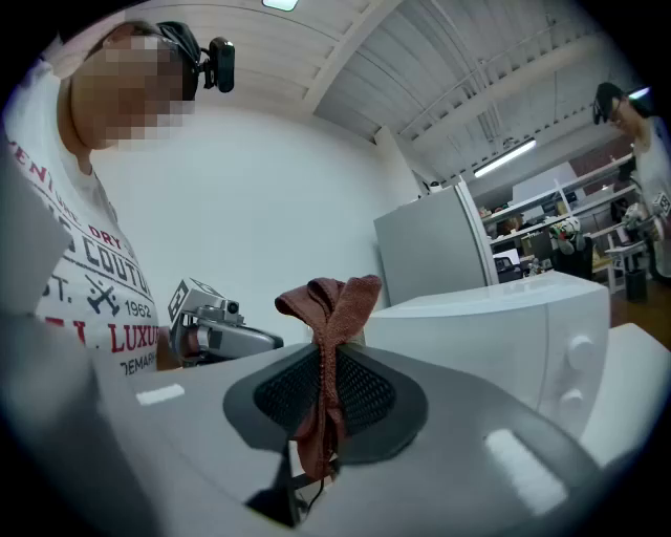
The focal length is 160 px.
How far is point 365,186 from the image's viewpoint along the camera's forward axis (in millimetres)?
1255

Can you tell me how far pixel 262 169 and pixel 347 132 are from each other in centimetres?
121.5

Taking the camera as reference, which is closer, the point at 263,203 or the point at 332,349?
the point at 332,349

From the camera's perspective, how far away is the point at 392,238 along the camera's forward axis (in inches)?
34.80

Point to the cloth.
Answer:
(327, 362)

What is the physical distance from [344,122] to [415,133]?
3.393ft

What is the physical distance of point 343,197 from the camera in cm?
106.9

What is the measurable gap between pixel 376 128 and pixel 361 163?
32.37 inches

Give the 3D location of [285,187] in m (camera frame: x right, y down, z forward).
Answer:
(-0.274, -0.460, 0.850)

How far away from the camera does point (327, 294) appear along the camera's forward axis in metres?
0.11

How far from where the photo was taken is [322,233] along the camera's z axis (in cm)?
89.7

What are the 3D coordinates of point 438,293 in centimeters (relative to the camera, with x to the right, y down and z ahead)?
(52.6, 13.5, 69.4)

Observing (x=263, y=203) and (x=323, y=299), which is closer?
(x=323, y=299)

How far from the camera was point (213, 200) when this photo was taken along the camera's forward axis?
621 millimetres

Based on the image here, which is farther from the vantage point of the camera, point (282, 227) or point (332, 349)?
point (282, 227)

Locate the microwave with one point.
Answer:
(503, 337)

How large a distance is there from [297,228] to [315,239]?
115mm

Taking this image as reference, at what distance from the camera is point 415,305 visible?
0.39 m

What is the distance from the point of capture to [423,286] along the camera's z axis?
2.474ft
